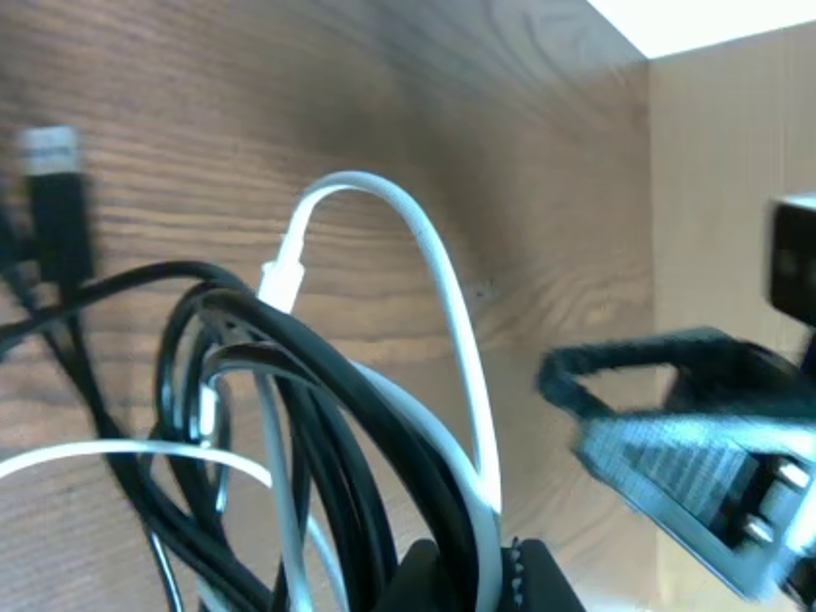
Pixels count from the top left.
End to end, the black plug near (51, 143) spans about 0.059 meters.
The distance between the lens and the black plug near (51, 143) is 0.230 meters.
